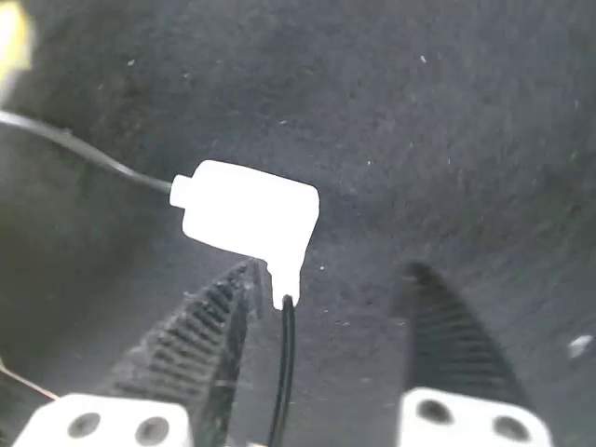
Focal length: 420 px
Is pixel (103, 292) farther from the camera than pixel (427, 192), or is it the other way around?
1) pixel (427, 192) 2) pixel (103, 292)
2
How far from the camera would you say pixel (459, 261) is?
1) 37.3 centimeters 2) 4.4 centimeters 3) 18.3 centimeters 4) 9.0 centimeters
3
Give me the range from the camera to pixel (382, 342).
1) 20.4 centimeters 2) 13.8 centimeters
1
What's the depth of pixel (406, 96) in this frame?
1) 15.5 centimeters 2) 9.4 centimeters
1
Which one's nearer, pixel (37, 150) or pixel (332, 305)?
1) pixel (332, 305) 2) pixel (37, 150)
2
